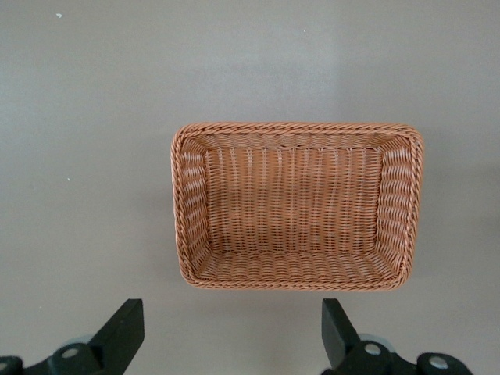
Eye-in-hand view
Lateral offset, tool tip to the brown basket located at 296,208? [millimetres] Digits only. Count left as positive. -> -80
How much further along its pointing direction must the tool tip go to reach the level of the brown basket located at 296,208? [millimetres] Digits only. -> 320
